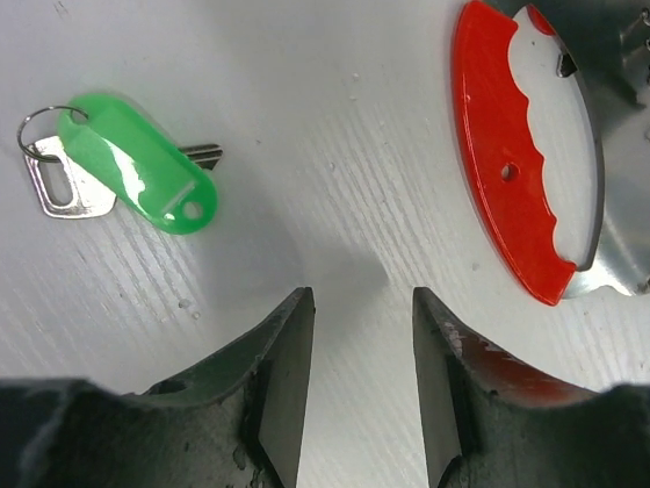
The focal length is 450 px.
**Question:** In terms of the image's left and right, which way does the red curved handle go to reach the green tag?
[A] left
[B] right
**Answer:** A

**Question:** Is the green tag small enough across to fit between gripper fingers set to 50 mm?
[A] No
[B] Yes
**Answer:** B

